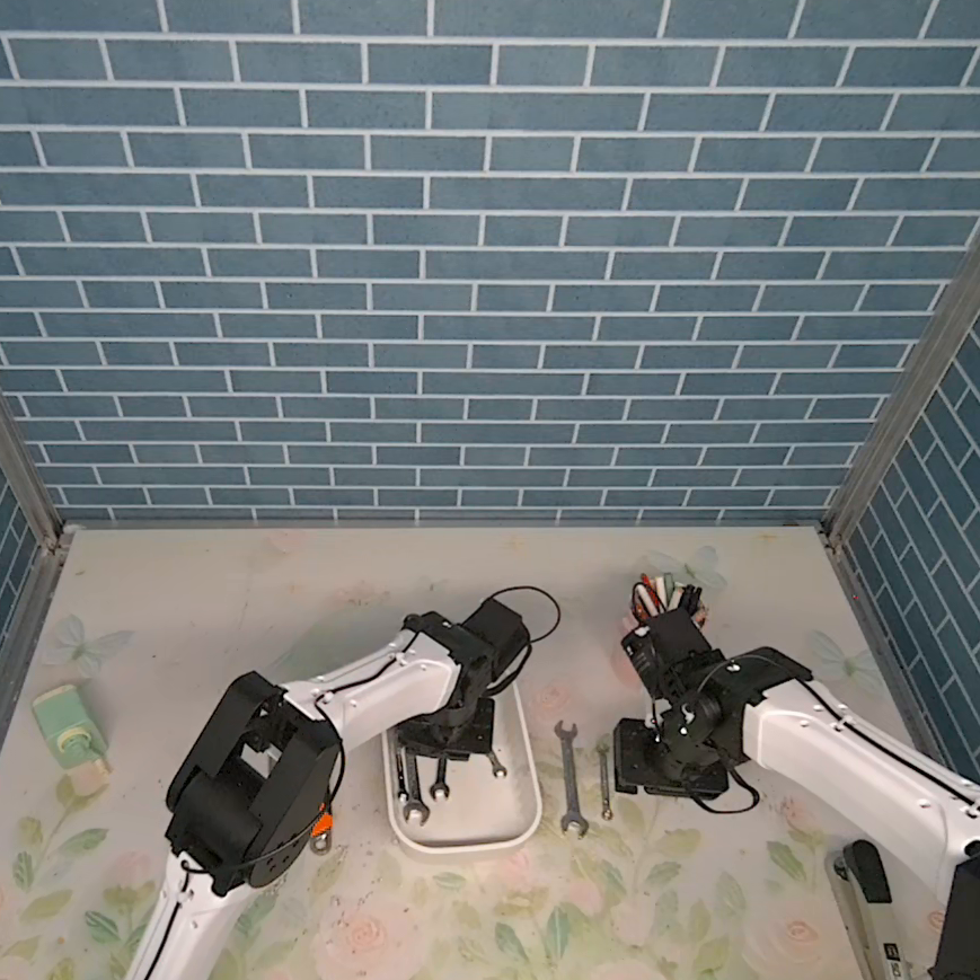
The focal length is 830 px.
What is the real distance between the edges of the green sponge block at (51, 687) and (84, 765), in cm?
9.8
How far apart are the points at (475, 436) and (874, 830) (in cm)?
74.5
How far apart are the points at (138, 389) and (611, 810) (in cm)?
79.3
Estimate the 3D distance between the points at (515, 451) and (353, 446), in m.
0.228
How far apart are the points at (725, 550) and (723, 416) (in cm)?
21.1
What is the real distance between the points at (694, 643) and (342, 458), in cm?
62.5
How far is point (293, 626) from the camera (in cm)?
111.5
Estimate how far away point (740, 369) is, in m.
1.065
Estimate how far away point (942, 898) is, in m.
0.482
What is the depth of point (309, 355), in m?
1.048
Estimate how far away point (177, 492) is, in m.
1.226
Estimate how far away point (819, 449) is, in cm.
117.3
